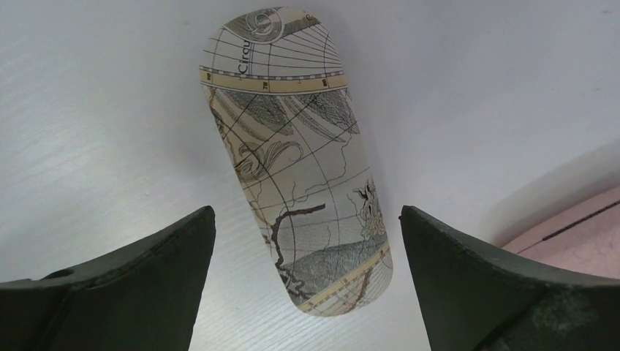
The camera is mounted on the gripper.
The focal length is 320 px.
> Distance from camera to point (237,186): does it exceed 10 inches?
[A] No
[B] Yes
[A] No
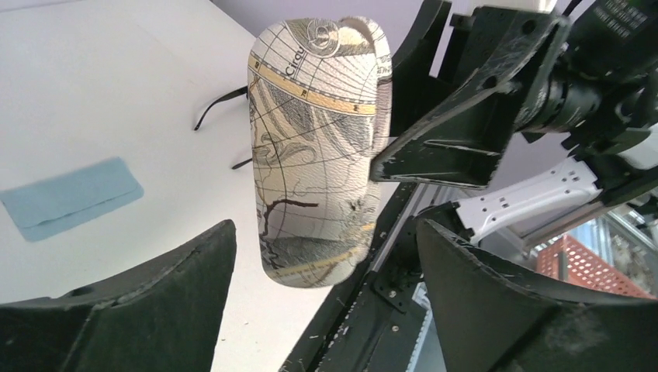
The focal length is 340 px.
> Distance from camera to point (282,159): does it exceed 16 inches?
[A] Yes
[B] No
[B] No
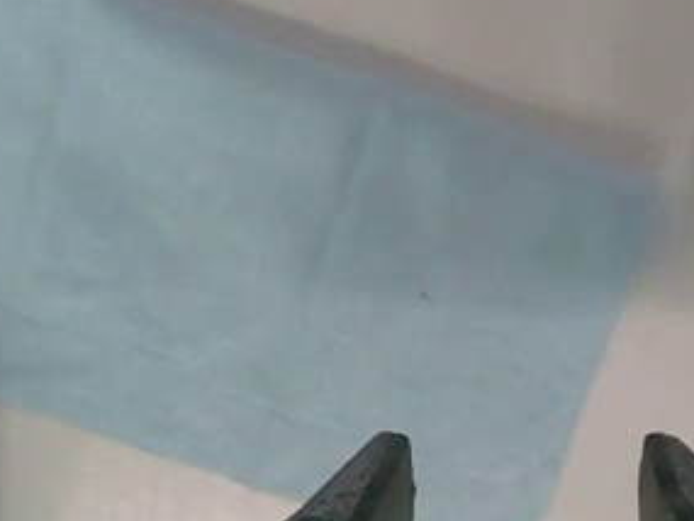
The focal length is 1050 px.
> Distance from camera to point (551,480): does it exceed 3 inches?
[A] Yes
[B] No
[A] Yes
